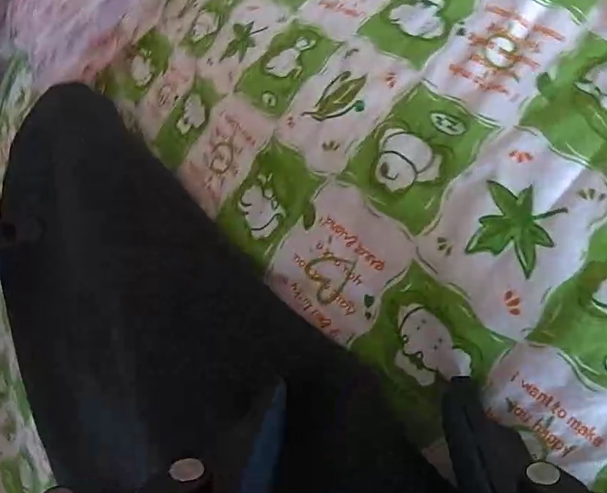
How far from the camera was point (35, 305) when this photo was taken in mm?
192

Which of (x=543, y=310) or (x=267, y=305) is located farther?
(x=267, y=305)

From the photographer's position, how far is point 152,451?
0.128m

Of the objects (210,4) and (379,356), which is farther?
(210,4)

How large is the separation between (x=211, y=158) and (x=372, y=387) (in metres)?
0.125

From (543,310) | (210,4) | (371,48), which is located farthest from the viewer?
(210,4)

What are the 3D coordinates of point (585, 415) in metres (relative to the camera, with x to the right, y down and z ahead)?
(0.069, 0.042, 0.089)

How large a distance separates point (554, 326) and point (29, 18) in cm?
42.6

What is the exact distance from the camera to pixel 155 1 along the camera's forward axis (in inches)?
10.56

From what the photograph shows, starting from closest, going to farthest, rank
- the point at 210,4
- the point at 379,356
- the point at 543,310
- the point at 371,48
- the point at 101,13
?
the point at 543,310, the point at 379,356, the point at 371,48, the point at 210,4, the point at 101,13

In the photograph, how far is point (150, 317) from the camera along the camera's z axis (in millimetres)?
142

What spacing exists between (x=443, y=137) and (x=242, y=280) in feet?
0.258

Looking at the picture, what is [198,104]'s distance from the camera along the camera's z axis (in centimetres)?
21.4

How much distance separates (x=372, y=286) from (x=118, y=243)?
0.097 m

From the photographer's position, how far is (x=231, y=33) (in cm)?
21.5

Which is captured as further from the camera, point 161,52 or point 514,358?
point 161,52

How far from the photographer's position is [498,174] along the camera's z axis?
0.398 ft

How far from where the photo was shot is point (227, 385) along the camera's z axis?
0.124 meters

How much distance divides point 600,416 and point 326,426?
0.237 feet

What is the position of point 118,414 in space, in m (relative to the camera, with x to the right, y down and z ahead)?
(-0.067, 0.057, 0.141)

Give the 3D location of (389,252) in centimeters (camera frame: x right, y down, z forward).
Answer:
(2.6, 0.2, 13.5)

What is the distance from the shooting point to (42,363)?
18.2cm

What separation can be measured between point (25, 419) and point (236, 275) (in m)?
0.215
